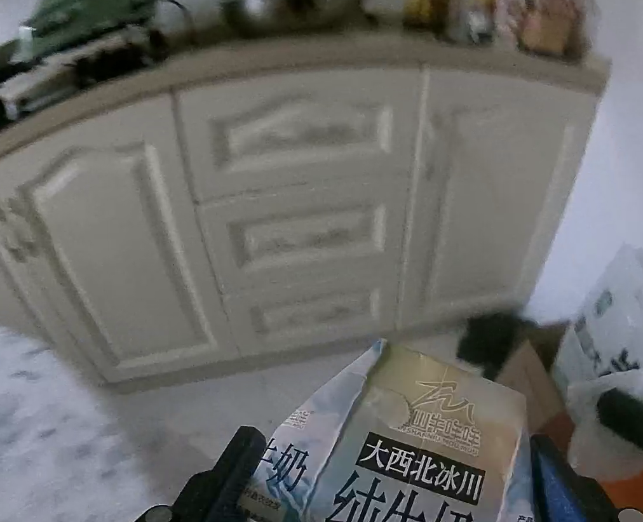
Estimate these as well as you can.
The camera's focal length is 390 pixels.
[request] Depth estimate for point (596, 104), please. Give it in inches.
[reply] 28.0 inches
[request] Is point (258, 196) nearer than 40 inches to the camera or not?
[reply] yes
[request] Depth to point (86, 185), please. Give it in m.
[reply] 0.669 meters
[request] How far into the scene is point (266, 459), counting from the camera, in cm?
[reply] 9.6 centimeters
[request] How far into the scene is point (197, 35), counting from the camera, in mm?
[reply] 835 millimeters
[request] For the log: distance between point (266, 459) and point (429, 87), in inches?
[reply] 29.3 inches
